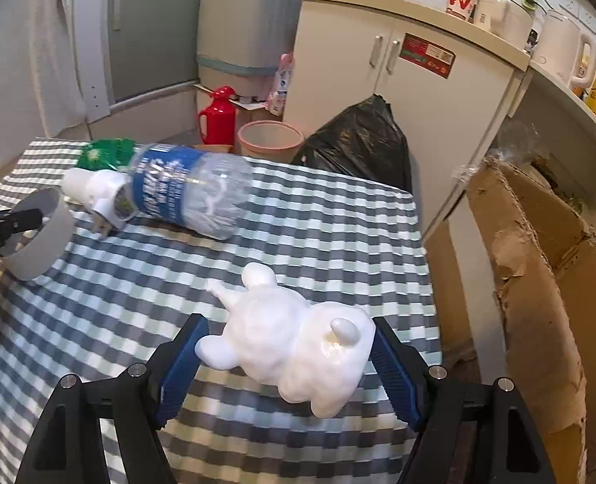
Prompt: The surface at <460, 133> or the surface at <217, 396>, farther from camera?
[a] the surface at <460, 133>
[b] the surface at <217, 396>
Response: a

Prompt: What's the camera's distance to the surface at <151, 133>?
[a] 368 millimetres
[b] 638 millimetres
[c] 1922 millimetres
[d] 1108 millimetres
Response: d

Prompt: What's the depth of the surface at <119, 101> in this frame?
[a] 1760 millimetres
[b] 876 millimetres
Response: b

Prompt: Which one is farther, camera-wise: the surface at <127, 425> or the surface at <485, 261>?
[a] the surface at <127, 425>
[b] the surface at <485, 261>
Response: b

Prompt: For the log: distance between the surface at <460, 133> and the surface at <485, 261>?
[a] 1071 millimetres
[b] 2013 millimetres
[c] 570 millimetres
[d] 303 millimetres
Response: c

